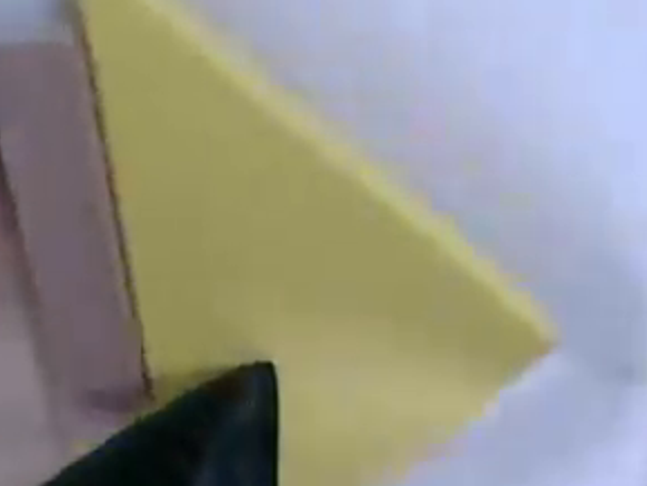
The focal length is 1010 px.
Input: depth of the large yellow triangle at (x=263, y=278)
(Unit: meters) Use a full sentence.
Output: The depth at the large yellow triangle at (x=263, y=278) is 0.124 metres.
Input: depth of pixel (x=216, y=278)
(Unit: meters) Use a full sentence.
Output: The depth at pixel (x=216, y=278) is 0.124 metres.
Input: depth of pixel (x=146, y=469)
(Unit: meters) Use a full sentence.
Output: The depth at pixel (x=146, y=469) is 0.105 metres.
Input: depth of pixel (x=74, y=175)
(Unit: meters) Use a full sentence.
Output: The depth at pixel (x=74, y=175) is 0.114 metres.
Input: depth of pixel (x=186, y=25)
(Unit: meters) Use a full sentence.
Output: The depth at pixel (x=186, y=25) is 0.109 metres.
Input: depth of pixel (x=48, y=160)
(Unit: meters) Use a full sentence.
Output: The depth at pixel (x=48, y=160) is 0.112 metres.
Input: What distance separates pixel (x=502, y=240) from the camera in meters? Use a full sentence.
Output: Pixel (x=502, y=240) appears at a camera distance of 0.128 metres.
